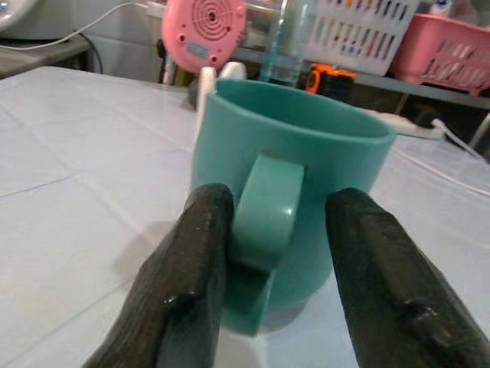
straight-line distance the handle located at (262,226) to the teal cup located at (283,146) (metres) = 0.03
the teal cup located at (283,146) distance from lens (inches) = 4
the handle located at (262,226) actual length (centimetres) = 5
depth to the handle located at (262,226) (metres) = 0.08
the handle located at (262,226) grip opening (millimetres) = 14
